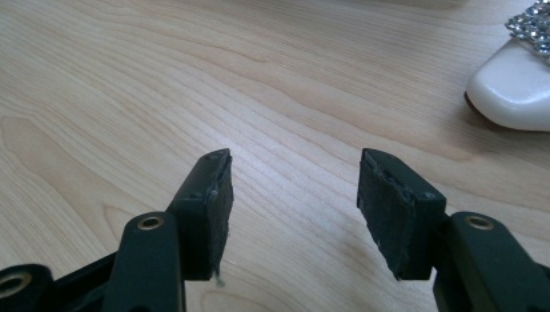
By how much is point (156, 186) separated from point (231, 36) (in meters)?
0.119

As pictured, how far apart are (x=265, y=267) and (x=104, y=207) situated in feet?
0.316

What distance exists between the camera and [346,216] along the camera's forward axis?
13.5 cm

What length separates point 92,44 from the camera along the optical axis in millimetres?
232

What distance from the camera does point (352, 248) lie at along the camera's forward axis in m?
0.128

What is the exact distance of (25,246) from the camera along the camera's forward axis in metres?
0.154

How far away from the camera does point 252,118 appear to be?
0.560ft

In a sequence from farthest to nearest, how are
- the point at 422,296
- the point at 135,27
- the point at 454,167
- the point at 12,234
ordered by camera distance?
the point at 135,27
the point at 12,234
the point at 454,167
the point at 422,296

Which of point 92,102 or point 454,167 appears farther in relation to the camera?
point 92,102

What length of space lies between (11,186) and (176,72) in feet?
0.405

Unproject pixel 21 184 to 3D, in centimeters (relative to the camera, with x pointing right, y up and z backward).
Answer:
(-15.5, -1.8, -17.5)

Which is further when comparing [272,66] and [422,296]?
[272,66]

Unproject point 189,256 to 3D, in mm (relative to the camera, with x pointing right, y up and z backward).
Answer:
(-21, -25, -73)

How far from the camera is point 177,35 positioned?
0.220 metres

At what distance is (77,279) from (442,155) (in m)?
0.150

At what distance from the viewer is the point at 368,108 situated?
0.161 meters

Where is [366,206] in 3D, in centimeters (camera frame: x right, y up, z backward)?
(3.0, -1.6, -9.5)

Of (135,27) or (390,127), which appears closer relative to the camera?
(390,127)

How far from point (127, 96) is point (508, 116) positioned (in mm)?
214

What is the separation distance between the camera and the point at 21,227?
16.0cm

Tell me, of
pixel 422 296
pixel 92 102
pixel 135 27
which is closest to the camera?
pixel 422 296

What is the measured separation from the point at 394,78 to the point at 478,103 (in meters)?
0.050

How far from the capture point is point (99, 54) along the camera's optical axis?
22.5 cm
